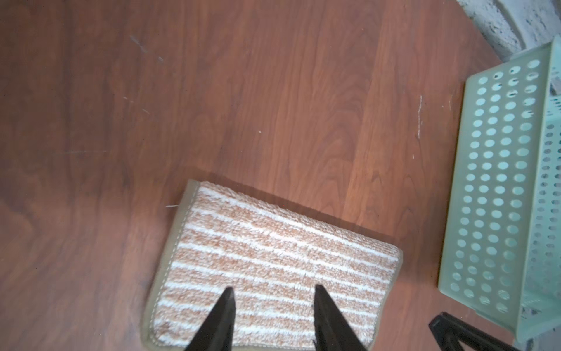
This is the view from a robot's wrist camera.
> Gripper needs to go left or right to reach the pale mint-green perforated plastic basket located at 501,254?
Right
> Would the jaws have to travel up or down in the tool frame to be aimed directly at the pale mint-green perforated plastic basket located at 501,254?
Down
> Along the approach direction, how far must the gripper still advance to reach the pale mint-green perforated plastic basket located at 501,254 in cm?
11.1 centimetres
